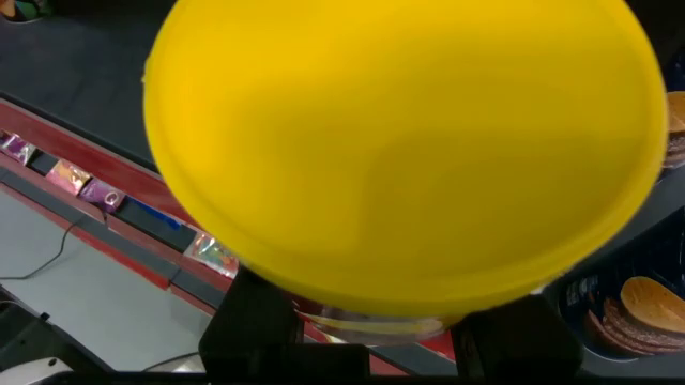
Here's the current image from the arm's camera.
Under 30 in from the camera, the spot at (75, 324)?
No

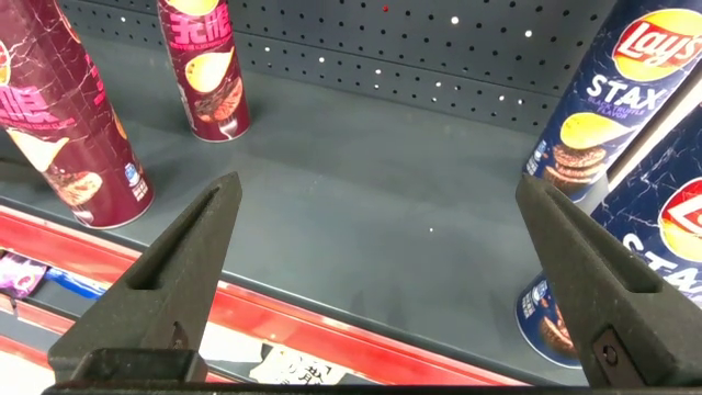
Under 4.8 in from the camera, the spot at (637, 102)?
No

